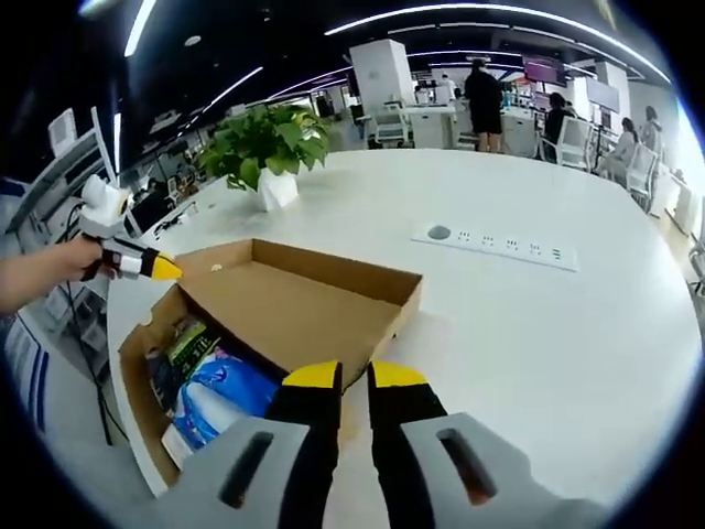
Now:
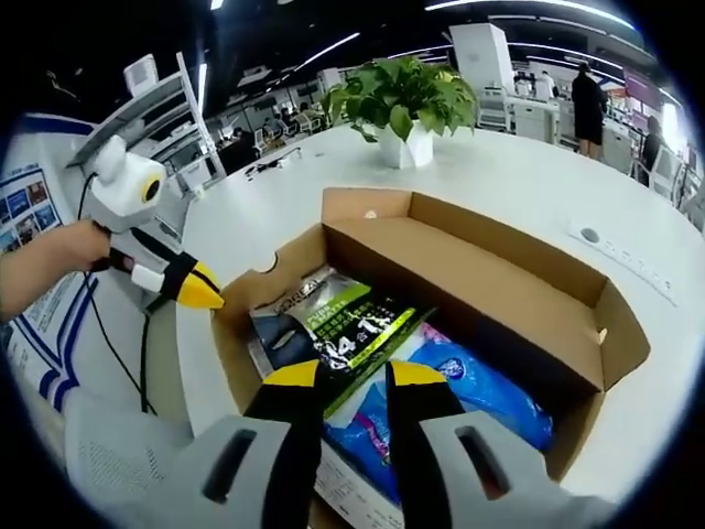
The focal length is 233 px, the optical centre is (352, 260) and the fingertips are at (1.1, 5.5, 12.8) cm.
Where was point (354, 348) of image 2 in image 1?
[189, 368]
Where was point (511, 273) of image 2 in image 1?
[318, 297]
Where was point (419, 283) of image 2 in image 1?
[218, 324]
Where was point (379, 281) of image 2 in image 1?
[208, 321]
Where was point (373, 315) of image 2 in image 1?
[201, 345]
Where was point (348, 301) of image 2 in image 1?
[192, 338]
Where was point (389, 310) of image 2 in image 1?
[209, 340]
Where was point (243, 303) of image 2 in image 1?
[139, 349]
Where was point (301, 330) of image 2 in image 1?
[167, 362]
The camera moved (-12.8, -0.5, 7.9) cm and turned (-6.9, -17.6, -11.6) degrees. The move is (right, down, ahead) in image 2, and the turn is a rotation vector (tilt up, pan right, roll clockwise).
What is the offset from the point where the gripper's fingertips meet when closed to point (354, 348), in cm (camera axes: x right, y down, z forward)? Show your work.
Match in image 1: (189, 368)
Lens distortion: too large to triangulate
Depth by eye ≈ 16.0 cm
Right of the camera ≈ 0.1 cm
Down from the camera ≈ 6.4 cm
Offset = (right, down, depth) - fingertips = (0.1, 6.4, 16.0) - (1.1, 5.5, 12.8) = (-1.0, 0.9, 3.2) cm
Between the fingers? no
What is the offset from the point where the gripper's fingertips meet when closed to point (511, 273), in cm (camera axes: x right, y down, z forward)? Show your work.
Match in image 1: (318, 297)
Lens distortion: too large to triangulate
Depth by eye ≈ 20.0 cm
Right of the camera ≈ 16.4 cm
Down from the camera ≈ 1.4 cm
Offset = (right, down, depth) - fingertips = (16.4, 1.4, 20.0) - (1.1, 5.5, 12.8) = (15.3, -4.1, 7.2) cm
Between the fingers? no
